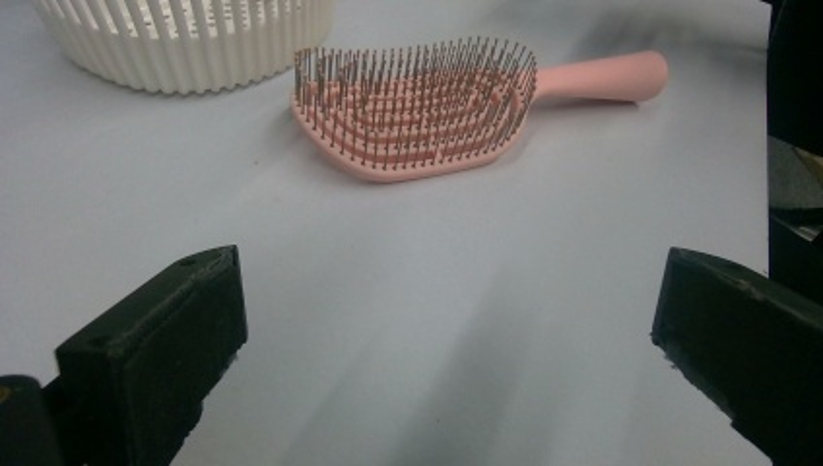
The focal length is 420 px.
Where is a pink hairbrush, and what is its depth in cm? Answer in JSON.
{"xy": [410, 111], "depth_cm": 20.9}
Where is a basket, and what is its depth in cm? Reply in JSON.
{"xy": [162, 45], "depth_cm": 18.2}
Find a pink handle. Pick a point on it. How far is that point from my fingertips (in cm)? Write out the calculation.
Where the fingertips would meet: pixel (447, 261), depth ≈ 11.4 cm
Pink handle: pixel (627, 78), depth ≈ 24.7 cm
Ahead = object depth − fingertip depth = 24.7 − 11.4 = 13.3 cm
Right of the fingertips ≈ 11.8 cm
Down from the fingertips ≈ -9.9 cm
Straight-line distance = √(ahead² + right² + down²) = √(13.3² + 11.8² + (-9.9)²) = 20.4 cm
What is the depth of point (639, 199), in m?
0.220
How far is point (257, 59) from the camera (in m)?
0.208
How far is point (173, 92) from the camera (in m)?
0.203
